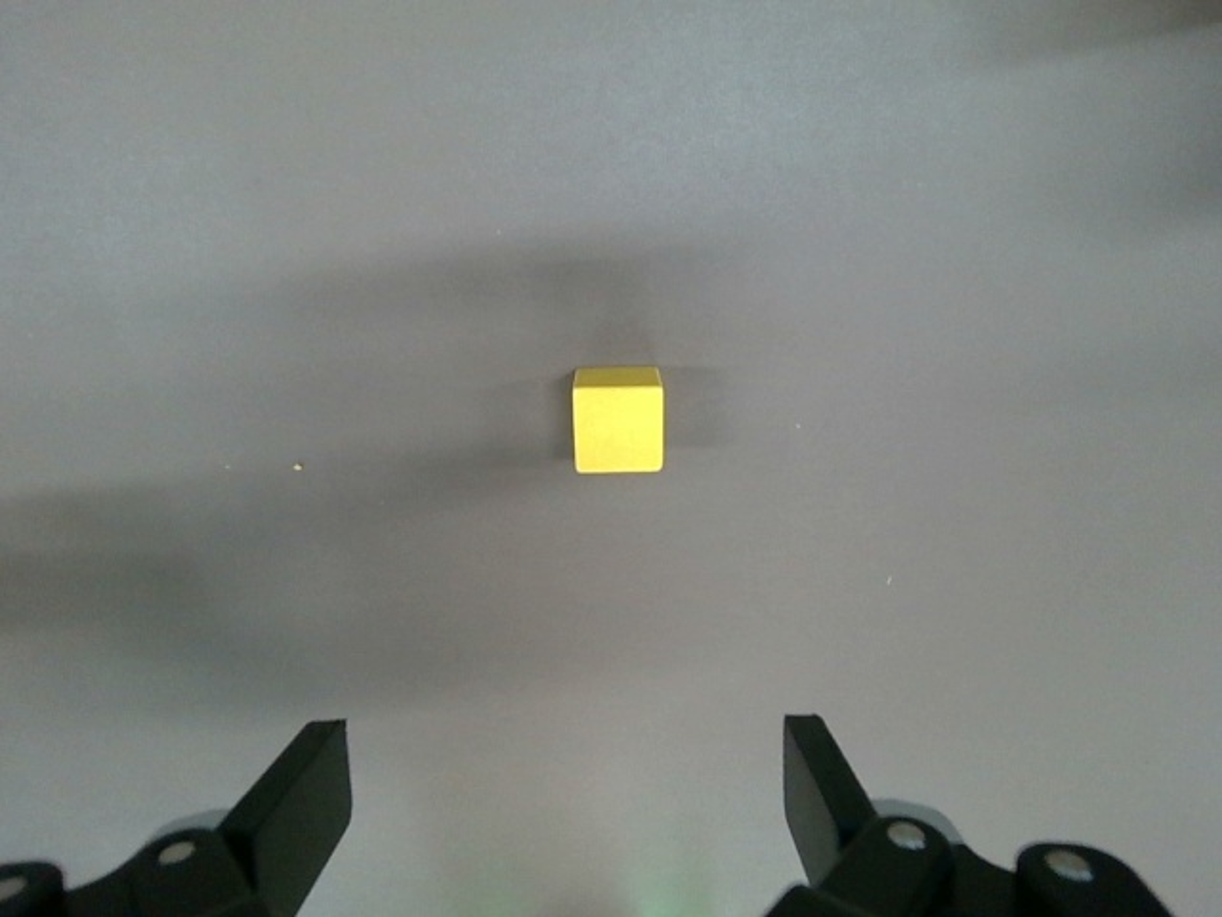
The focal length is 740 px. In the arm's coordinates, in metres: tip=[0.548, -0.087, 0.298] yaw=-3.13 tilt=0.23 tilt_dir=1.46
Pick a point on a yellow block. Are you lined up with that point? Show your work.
Yellow block: pixel (619, 417)
Where the gripper would land: (603, 410)
Gap right in the image ≈ 0.009 m
Gap up in the image ≈ -0.004 m
Image right, in the arm's axes = (cos(yaw), sin(yaw)) = (cos(-3.13), sin(-3.13)) = (-1.000, -0.012)
Image up, in the arm's axes = (-sin(yaw), cos(yaw)) = (0.012, -1.000)
Move = gap right · image right + gap up · image up = 0.009 · (-1.000, -0.012) + (-0.004) · (0.012, -1.000) = (-0.009, 0.004) m
Goal = tip + move = (0.548, -0.087) + (-0.009, 0.004) = (0.539, -0.083) m
Length of the move = √((-0.009)² + 0.004²) = 0.010 m
Lined up (within 0.02 m)? 0.010 < 0.02, so yes
